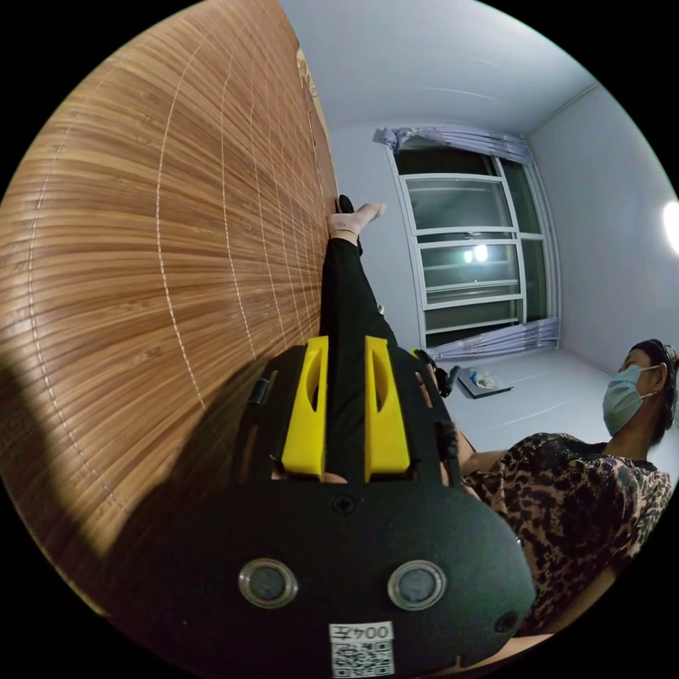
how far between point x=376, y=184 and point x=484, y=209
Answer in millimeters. 1644mm
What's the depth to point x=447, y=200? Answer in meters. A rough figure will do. 2.31m
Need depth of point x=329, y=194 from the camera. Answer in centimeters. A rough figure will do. 97cm
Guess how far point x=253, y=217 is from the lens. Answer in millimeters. 231mm
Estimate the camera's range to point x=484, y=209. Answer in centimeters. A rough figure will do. 223cm
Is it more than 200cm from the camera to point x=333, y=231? no
